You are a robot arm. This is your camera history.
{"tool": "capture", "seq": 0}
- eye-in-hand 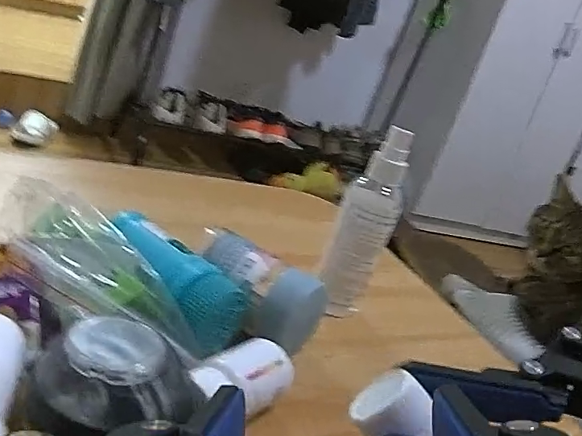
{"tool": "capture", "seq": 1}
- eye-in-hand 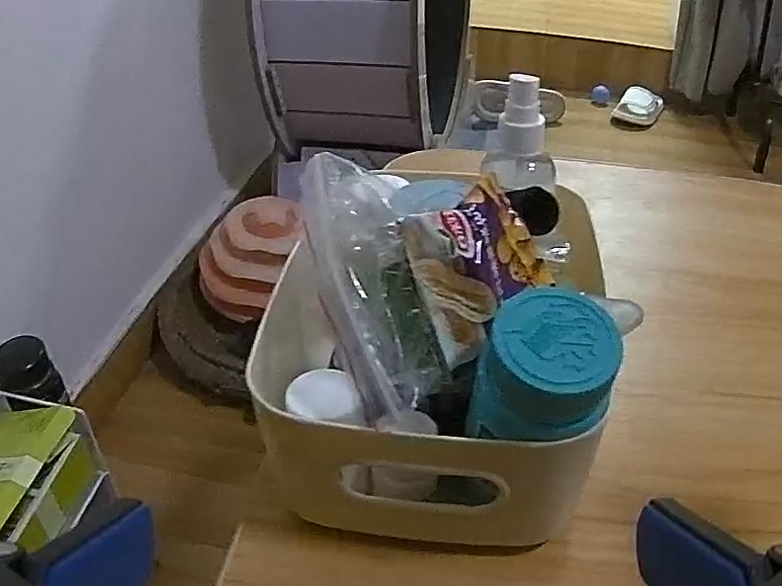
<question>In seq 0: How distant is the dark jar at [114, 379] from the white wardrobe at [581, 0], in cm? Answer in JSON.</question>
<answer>{"answer_cm": 243.3}</answer>
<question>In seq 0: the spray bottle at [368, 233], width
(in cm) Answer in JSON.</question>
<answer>{"answer_cm": 3.9}</answer>
